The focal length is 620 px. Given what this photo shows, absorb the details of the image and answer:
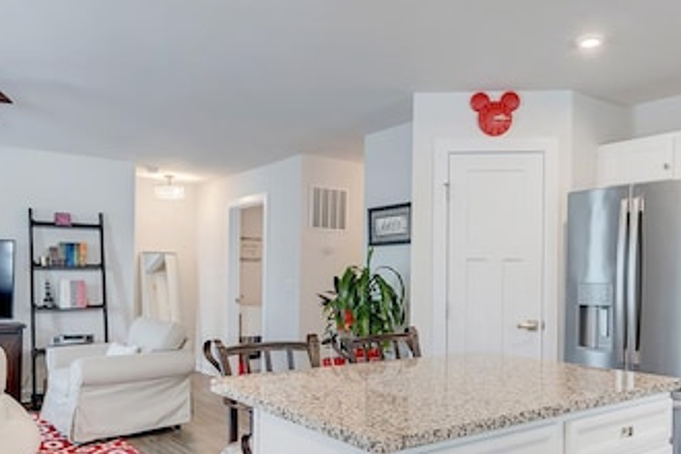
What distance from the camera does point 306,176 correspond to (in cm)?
638

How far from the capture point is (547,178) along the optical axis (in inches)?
151

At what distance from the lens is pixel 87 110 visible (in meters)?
5.08

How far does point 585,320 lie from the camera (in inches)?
137

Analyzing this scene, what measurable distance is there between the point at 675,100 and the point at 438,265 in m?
1.94

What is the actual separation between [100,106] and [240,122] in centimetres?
100

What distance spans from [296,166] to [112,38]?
3.00m

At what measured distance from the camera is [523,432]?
152 centimetres

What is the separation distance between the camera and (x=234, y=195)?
774 cm

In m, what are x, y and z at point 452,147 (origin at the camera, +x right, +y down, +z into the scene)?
(0.74, -0.50, 4.05)

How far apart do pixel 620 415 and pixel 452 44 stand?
7.25 ft

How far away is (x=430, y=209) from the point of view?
13.5 feet

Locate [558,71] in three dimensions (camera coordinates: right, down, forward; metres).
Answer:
(1.28, -0.90, 3.65)

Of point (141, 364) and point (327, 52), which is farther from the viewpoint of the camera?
point (141, 364)

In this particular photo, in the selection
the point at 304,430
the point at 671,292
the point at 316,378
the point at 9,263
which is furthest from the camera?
the point at 9,263

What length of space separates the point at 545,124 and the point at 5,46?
10.3 ft

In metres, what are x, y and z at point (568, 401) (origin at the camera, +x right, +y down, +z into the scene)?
(0.63, 0.48, 1.62)

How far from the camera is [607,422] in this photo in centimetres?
173

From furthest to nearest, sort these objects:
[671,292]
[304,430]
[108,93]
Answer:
[108,93] > [671,292] > [304,430]

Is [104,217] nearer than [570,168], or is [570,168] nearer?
[570,168]

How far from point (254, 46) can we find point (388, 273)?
220 centimetres

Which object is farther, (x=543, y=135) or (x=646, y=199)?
(x=543, y=135)

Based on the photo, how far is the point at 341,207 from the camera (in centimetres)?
658
